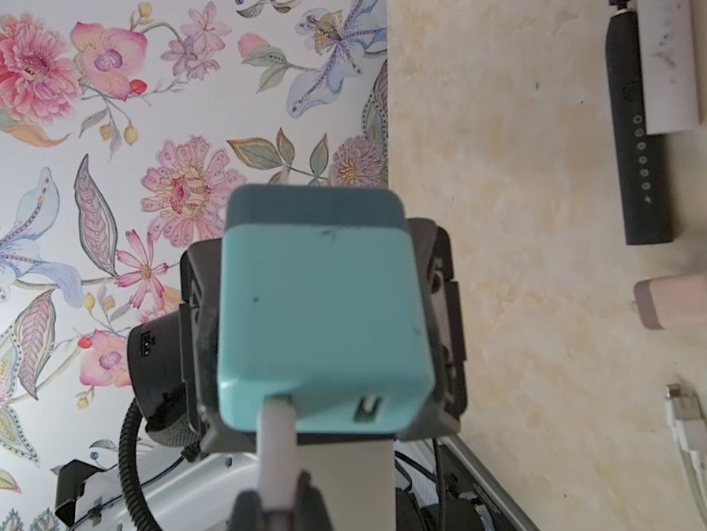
Farther one, the black electric toothbrush at 635,114 or the pink charger block at 705,295?
black electric toothbrush
Which is the more distant of the point at 349,379 and the point at 125,298?
point at 125,298
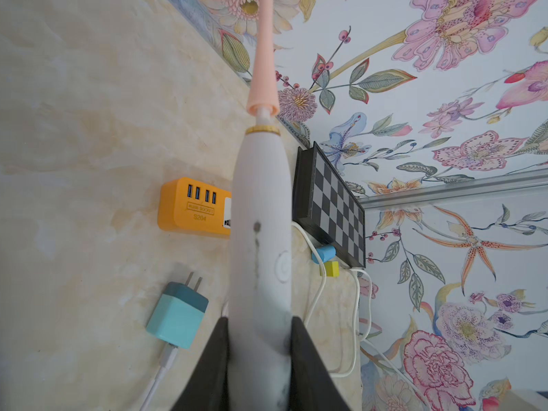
Farther one, the point at 379,321 or the point at 162,192?
point at 379,321
Which is the more distant of the electric toothbrush at 260,227 and the teal adapter at 179,315?
teal adapter
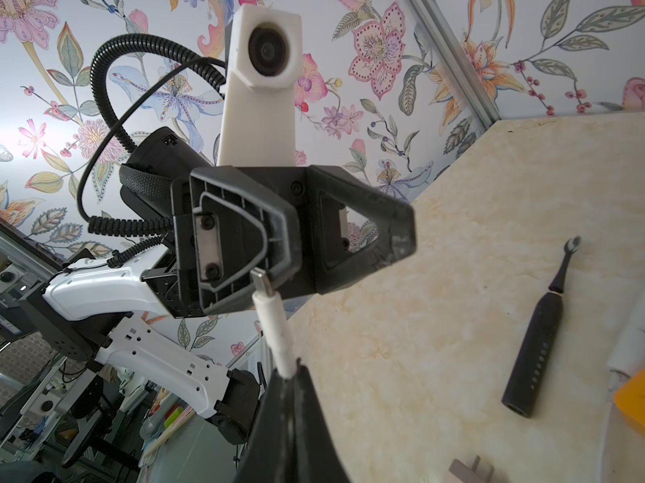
Farther one, the point at 459,310 or the point at 53,243?
point at 53,243
Which is the more distant of the electric toothbrush at 534,339 and the point at 277,59?
electric toothbrush at 534,339
